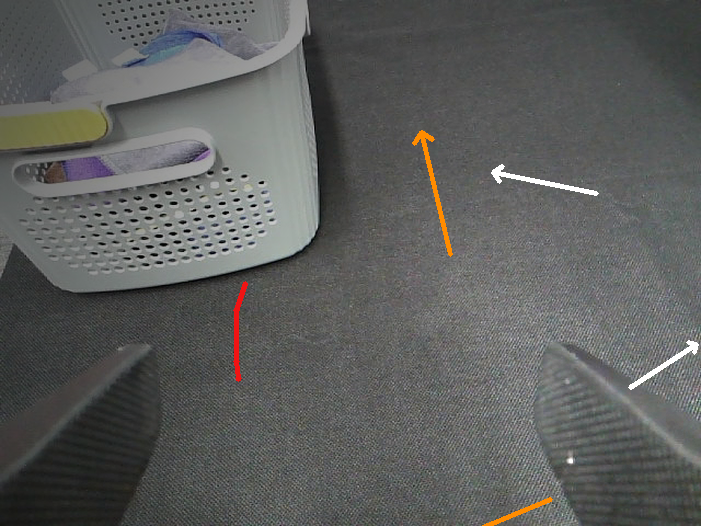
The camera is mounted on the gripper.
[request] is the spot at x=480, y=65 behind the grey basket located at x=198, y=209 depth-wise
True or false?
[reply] true
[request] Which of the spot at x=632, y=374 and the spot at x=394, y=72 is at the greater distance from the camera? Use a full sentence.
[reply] Depth comparison of the spot at x=632, y=374 and the spot at x=394, y=72: the farther is the spot at x=394, y=72.
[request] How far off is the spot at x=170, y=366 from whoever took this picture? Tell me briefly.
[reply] The depth of the spot at x=170, y=366 is 0.386 m.
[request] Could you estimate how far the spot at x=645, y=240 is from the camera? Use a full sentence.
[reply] Measured from the camera, the spot at x=645, y=240 is 0.422 m away.
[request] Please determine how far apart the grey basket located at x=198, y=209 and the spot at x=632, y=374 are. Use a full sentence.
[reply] The segment joining the grey basket located at x=198, y=209 and the spot at x=632, y=374 has a length of 0.305 m.
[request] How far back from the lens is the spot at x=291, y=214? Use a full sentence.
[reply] The spot at x=291, y=214 lies at roughly 0.396 m from the camera.
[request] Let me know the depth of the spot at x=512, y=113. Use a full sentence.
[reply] The estimated depth of the spot at x=512, y=113 from the camera is 0.531 m.
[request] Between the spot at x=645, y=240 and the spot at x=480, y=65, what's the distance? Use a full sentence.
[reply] distance from the spot at x=645, y=240 to the spot at x=480, y=65 is roughly 0.265 m
